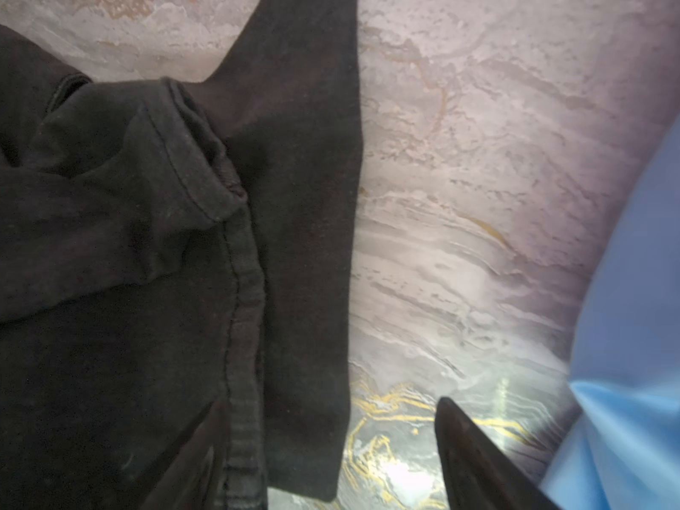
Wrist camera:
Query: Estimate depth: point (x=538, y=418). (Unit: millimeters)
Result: 124 millimeters.
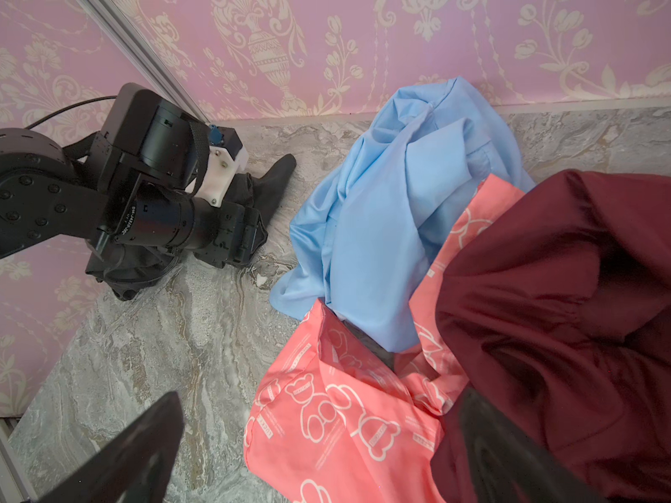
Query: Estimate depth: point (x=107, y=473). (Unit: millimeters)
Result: 61 millimeters.
